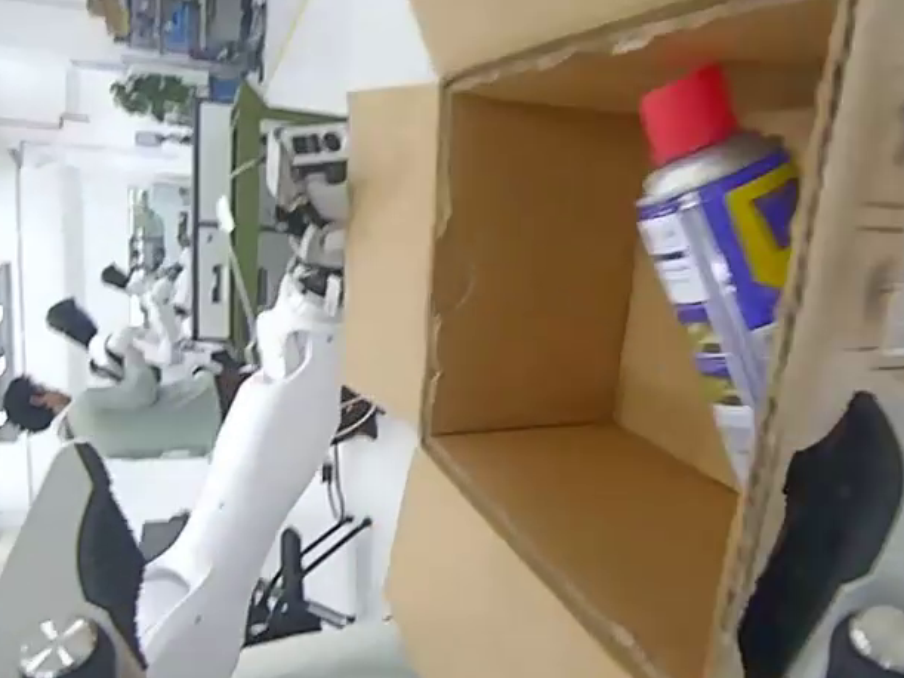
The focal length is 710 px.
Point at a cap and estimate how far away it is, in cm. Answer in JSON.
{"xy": [687, 111], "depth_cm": 27.5}
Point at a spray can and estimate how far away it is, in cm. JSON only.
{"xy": [719, 193], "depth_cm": 27.1}
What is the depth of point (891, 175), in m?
0.171
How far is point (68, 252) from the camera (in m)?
6.373
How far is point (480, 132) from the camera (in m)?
0.438
